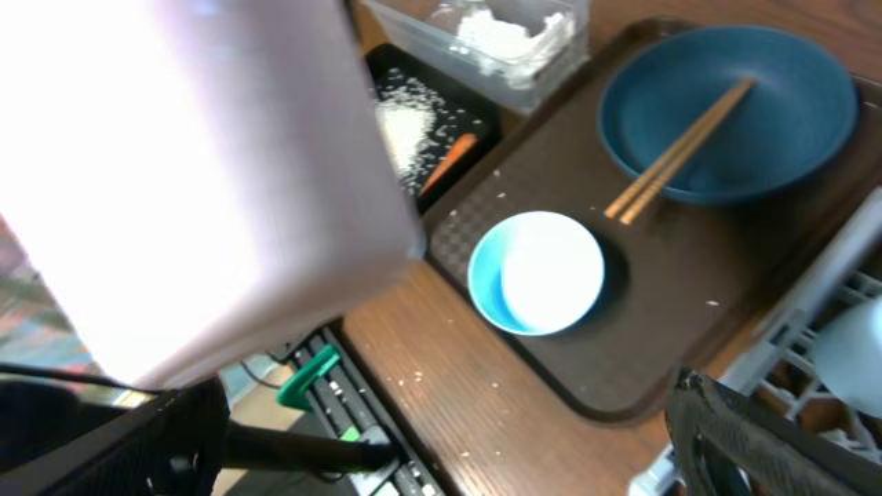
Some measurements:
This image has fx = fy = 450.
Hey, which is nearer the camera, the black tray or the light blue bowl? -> the light blue bowl
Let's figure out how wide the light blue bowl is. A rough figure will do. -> 13 cm
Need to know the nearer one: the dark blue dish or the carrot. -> the dark blue dish
